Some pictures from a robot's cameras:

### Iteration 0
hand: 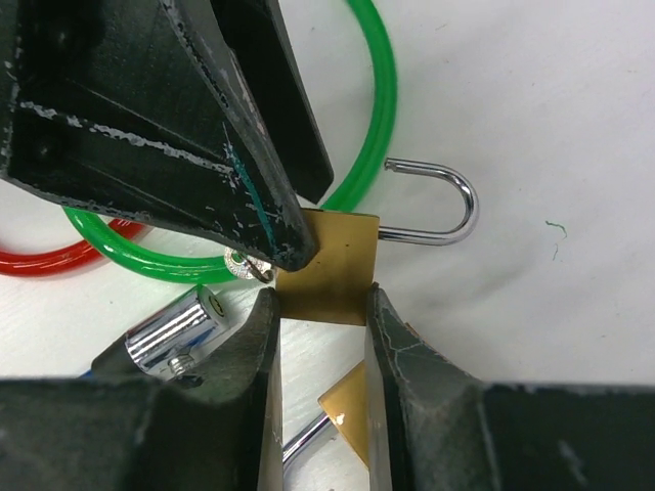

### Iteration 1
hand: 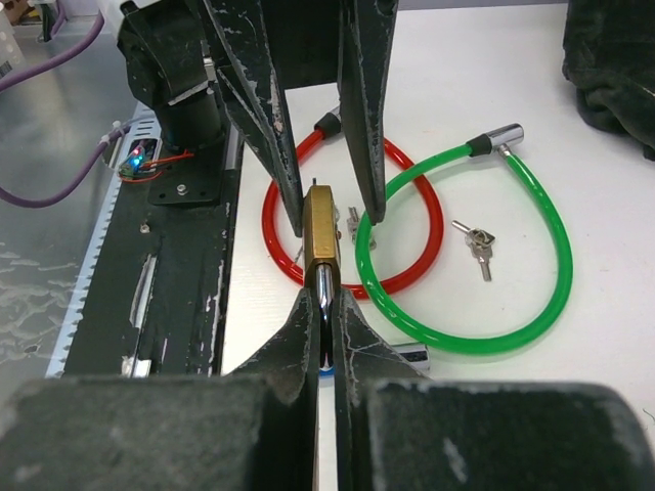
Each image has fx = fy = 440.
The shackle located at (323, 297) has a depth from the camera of 13 cm.
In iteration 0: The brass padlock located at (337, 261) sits 14 cm from the camera.
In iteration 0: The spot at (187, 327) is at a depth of 19 cm.
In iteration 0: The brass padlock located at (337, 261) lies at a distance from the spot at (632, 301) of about 13 cm.
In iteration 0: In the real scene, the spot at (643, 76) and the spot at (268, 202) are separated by 20 cm, point to point.
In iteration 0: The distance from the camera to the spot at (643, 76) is 21 cm.
